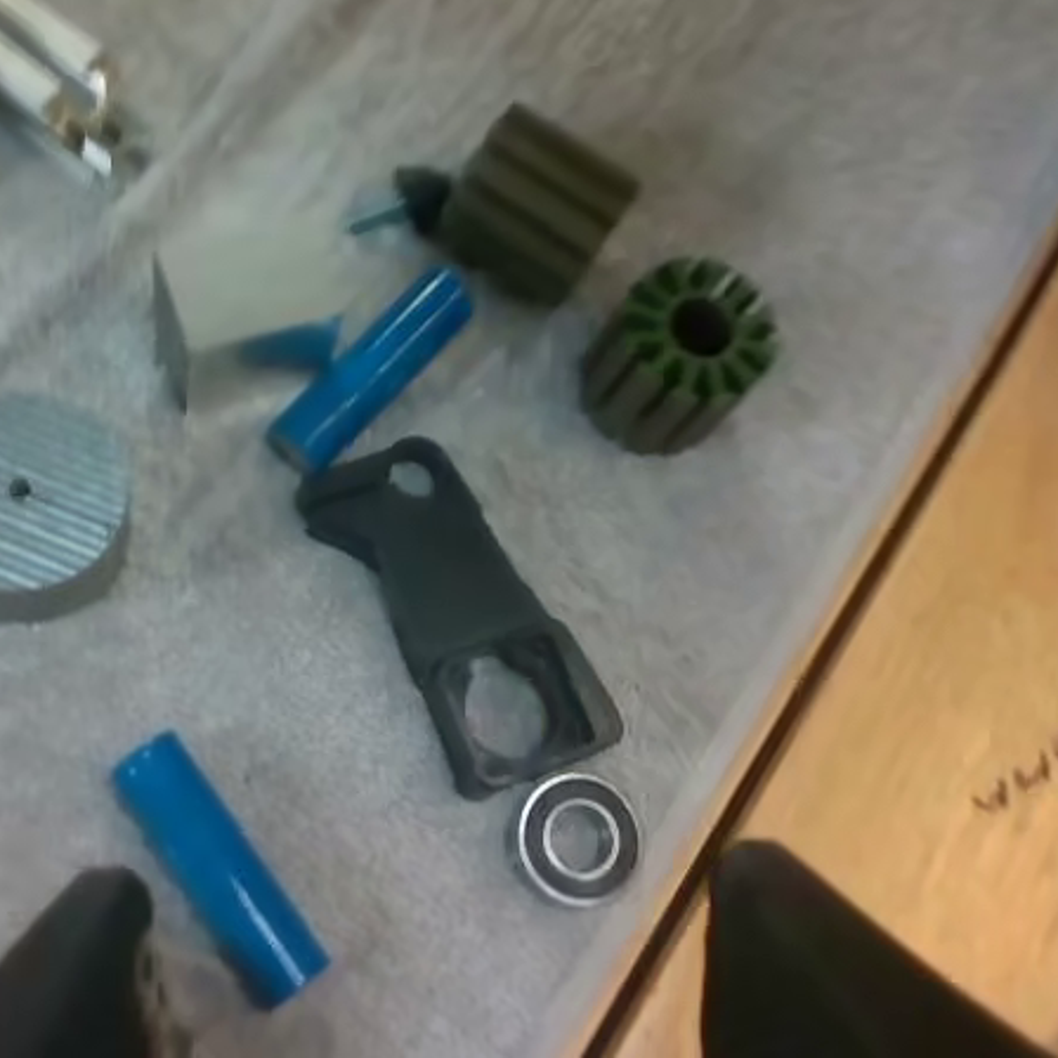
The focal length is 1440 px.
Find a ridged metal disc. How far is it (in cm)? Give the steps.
Location: (20, 485)
Edge pixels: (18, 395), (18, 619)
Apparent size = 619 − 395 = 224 px
Actual size ≈ 5.3 cm
Distance from the camera = focal length × actual size ÷ apparent size = 1440 × 5.3 ÷ 224 = 34.1 cm
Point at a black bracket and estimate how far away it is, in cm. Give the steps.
Location: (397, 508)
Edge pixels: (366, 456), (549, 770)
Apparent size = √((549 − 366)² + (770 − 456)²) = 363 px
Actual size ≈ 9.0 cm
Distance from the camera = focal length × actual size ÷ apparent size = 1440 × 9.0 ÷ 363 = 35.7 cm
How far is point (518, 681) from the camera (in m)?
0.361
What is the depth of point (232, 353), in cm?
34.7
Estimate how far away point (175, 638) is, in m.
0.354
